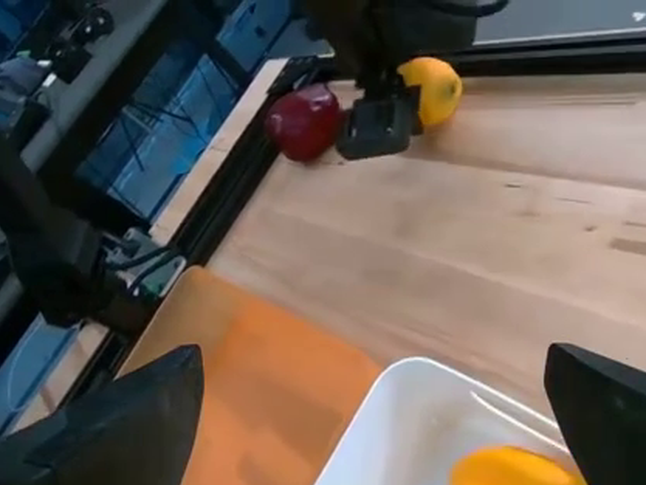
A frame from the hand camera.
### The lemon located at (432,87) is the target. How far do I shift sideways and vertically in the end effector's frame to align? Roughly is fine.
right: 68 mm; up: 59 mm

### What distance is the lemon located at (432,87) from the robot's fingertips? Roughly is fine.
379 mm

